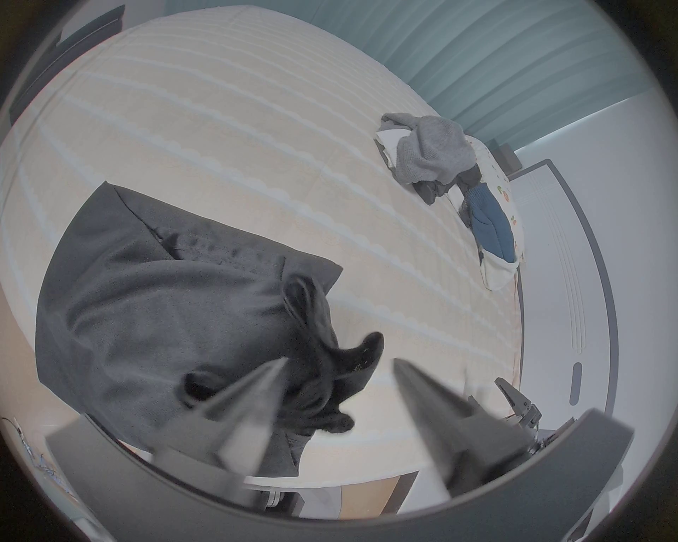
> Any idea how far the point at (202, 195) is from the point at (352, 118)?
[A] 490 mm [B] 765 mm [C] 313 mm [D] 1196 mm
[C] 313 mm
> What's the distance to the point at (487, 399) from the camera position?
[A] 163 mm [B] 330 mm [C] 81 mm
[B] 330 mm
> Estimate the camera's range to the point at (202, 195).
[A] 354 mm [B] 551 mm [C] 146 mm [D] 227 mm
[C] 146 mm
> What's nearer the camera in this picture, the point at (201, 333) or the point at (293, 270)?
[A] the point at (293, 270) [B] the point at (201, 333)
[B] the point at (201, 333)
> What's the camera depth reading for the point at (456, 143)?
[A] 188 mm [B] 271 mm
[B] 271 mm
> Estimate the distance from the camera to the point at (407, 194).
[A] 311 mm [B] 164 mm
[A] 311 mm
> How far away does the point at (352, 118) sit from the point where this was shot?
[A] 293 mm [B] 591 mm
[A] 293 mm
